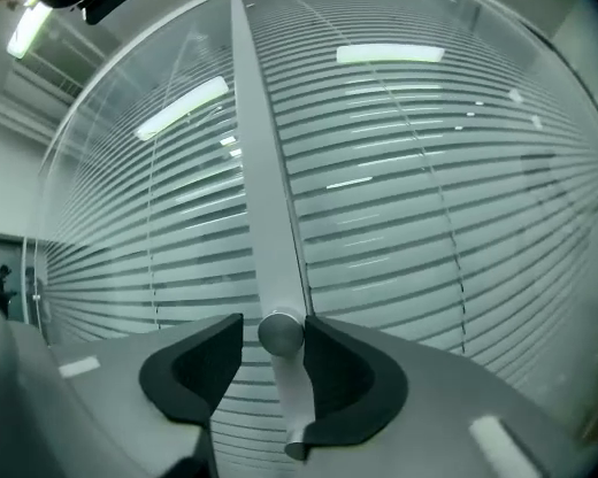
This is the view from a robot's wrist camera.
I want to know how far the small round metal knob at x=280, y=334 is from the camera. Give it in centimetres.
10.3 centimeters

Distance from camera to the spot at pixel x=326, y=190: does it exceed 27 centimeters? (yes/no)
no

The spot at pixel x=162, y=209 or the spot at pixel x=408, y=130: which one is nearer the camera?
the spot at pixel x=408, y=130

